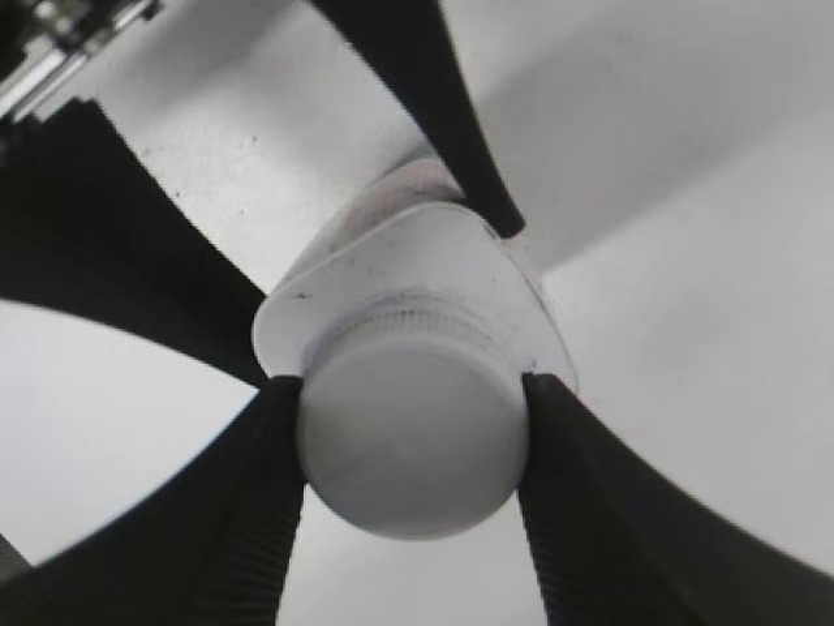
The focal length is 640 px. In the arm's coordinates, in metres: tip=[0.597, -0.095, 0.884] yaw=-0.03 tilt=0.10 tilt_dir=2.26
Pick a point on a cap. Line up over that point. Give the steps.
Cap: at (411, 437)
Spot straight below the gripper: (414, 423)
Error right in the image ≈ 0.001 m
Error up in the image ≈ 0.009 m (as if seen from straight overhead; perspective puts the point's pixel below the landing spot)
Image right, in the arm's axes = (cos(yaw), sin(yaw)) = (cos(-0.03), sin(-0.03)) = (1.000, -0.030)
Image up, in the arm's axes = (-sin(yaw), cos(yaw)) = (0.030, 1.000)
Move = error right × image right + error up × image up = 0.001 × (1.000, -0.030) + 0.009 × (0.030, 1.000) = (0.001, 0.009) m
New position = tip + move = (0.597, -0.095) + (0.001, 0.009) = (0.598, -0.086) m
Length of the move = √(0.001² + 0.009²) = 0.009 m
Lined up to begin with (within 0.02 m)? 0.009 < 0.02, so yes
